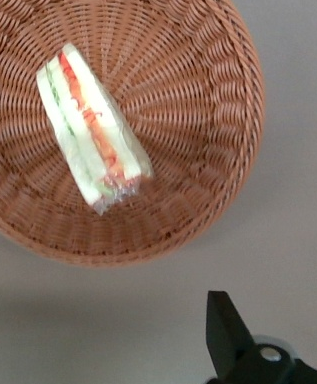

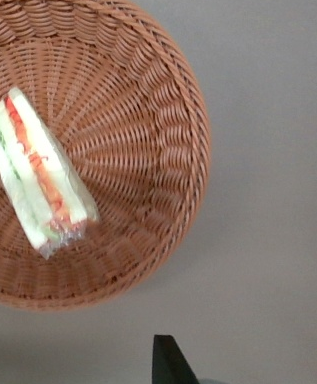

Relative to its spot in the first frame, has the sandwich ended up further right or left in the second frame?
left

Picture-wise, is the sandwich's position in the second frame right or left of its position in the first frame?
left

